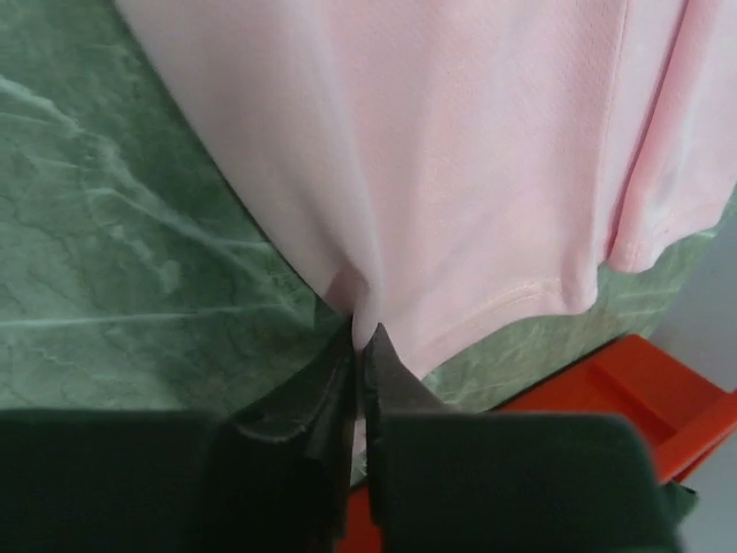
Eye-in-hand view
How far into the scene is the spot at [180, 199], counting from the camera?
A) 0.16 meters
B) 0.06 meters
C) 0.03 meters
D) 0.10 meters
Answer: D)
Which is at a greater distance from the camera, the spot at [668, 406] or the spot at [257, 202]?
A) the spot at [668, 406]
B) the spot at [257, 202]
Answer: A)
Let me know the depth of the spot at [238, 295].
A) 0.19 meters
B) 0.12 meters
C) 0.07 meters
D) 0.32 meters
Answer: B)
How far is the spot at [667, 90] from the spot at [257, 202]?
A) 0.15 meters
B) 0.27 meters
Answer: A)
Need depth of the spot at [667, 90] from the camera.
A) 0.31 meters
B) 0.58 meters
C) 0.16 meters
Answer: C)
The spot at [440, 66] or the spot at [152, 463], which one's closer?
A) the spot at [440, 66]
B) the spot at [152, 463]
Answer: B)
